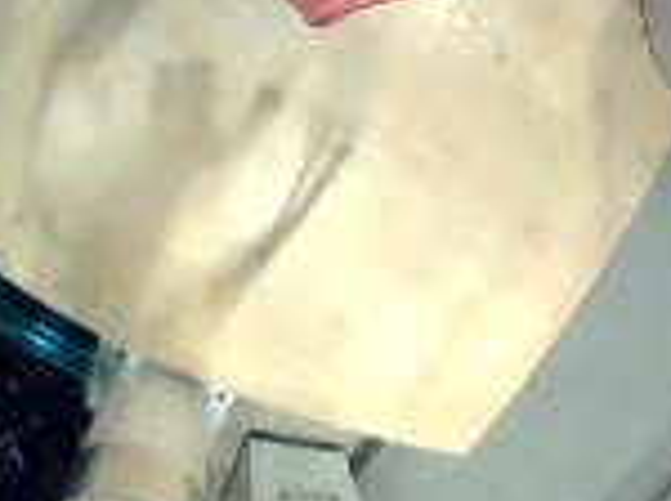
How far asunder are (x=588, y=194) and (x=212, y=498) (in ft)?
5.480

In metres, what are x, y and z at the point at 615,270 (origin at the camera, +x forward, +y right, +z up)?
(0.649, 0.689, -0.041)

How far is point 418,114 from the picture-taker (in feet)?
0.772

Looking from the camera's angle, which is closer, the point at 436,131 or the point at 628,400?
the point at 436,131

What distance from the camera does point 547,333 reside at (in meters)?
0.322

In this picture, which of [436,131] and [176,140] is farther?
[436,131]

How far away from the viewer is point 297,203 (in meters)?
0.241

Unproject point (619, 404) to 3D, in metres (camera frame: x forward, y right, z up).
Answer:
(0.507, 0.598, -0.335)

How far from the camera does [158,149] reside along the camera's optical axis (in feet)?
0.705

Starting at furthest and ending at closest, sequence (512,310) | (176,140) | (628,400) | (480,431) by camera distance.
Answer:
(628,400), (480,431), (512,310), (176,140)

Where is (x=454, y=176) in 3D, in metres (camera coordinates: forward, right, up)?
(0.253, 0.092, 0.060)

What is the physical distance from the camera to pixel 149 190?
0.725ft

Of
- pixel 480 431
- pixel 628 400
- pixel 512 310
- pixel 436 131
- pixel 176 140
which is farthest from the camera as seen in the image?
pixel 628 400

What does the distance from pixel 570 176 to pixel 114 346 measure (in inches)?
17.95

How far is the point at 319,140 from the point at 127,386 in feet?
0.761

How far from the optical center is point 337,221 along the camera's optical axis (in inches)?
9.80

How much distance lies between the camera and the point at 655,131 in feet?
0.894

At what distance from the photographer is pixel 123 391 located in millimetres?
227

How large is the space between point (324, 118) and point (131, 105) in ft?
0.429

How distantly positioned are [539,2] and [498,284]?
0.265 meters

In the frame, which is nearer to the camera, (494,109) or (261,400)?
(494,109)

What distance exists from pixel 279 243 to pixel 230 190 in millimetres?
51

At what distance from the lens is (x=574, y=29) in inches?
8.98
